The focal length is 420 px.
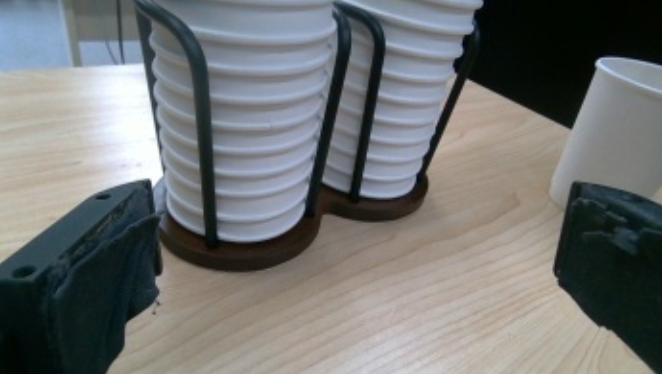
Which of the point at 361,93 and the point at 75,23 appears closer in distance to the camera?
the point at 361,93

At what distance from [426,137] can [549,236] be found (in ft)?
0.395

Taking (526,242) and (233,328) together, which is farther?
(526,242)

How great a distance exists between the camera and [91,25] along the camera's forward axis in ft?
4.446

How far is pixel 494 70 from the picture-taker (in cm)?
126.3

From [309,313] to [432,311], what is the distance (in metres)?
0.068

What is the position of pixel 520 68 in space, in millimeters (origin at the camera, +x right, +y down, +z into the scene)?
(539, -339, 1205)

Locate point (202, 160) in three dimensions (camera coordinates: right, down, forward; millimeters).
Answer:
(-59, -12, 188)

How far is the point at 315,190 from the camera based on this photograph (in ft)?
0.824

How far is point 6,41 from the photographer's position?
2.088 m

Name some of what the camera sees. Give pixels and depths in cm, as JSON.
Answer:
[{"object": "lone cup", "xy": [634, 129], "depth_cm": 28.5}]

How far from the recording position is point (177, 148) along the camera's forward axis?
0.204 metres

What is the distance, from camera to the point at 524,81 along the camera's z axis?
1210mm

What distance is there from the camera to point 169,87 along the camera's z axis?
186mm

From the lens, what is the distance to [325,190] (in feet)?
0.939

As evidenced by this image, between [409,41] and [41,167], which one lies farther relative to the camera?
[41,167]

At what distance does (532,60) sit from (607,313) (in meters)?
1.265

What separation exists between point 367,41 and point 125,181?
183 mm
